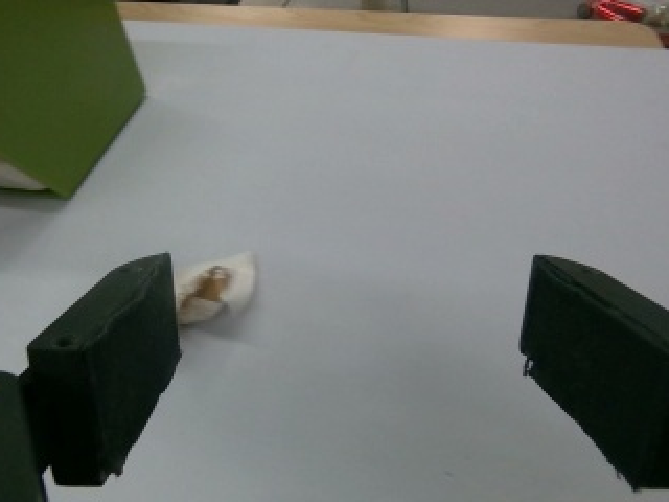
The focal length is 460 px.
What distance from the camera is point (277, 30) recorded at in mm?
408

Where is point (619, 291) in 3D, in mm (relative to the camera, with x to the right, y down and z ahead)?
(48, 7, 79)

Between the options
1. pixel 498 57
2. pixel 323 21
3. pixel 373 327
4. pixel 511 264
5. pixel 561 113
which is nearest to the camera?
pixel 373 327

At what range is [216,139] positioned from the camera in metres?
0.305

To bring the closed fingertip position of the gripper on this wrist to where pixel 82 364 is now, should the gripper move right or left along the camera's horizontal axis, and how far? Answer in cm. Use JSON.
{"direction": "left", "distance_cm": 3.8}

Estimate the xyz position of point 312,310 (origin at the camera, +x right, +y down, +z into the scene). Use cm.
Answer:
(-1.1, 2.8, 21.5)

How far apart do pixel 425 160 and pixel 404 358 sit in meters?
0.136

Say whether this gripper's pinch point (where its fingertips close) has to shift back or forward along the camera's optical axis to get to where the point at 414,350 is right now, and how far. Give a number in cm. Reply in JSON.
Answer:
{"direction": "forward", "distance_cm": 8.8}

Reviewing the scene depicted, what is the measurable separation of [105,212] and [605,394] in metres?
0.262

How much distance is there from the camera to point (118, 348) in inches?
2.69

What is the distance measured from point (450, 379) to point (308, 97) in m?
0.230

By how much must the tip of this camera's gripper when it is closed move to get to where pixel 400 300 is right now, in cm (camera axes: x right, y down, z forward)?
(2.8, 1.7, 10.5)

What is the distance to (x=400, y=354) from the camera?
200mm

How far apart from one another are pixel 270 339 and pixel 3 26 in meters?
0.197

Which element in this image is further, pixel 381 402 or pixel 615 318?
pixel 381 402

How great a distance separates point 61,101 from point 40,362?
246 mm

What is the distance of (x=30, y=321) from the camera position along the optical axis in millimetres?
213

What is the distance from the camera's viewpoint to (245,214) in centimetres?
25.7

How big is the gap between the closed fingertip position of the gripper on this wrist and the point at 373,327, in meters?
0.101

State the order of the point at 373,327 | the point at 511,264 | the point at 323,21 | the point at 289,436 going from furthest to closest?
the point at 323,21 > the point at 511,264 > the point at 373,327 > the point at 289,436

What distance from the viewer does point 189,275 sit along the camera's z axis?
0.702 ft

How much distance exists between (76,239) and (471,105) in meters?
0.269

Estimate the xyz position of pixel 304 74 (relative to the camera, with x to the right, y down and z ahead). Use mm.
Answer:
(-24, -139, 356)

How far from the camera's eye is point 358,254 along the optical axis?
0.237 m

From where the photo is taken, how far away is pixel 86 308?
7.0 centimetres

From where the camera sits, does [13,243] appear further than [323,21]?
No

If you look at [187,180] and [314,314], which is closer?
[314,314]
